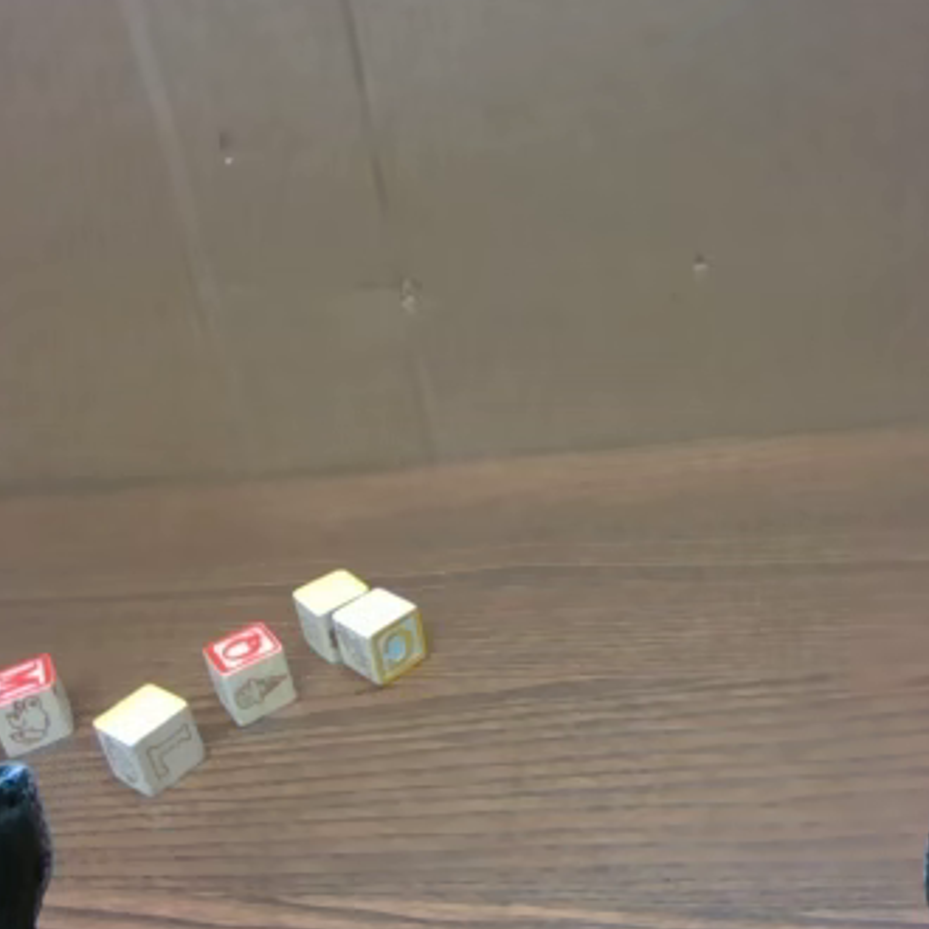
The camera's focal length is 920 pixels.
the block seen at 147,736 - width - 40 mm
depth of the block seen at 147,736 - 376 mm
